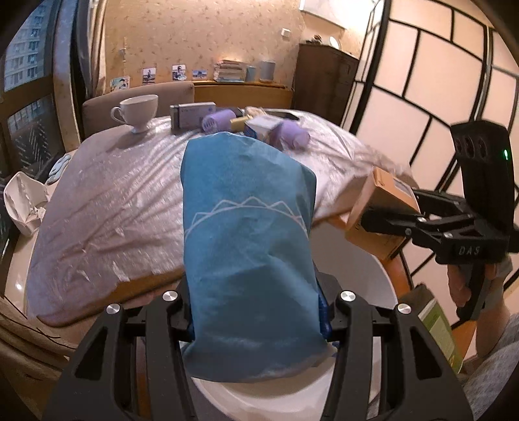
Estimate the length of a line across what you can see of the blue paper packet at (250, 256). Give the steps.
Physical size ≈ 5.6 cm
Endpoints: (183, 258), (311, 256)
Size in pixels = √((311 - 183)² + (258 - 256)²) = 128 px
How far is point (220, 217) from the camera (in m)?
0.082
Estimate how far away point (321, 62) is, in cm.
142.5
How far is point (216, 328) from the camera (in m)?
0.066
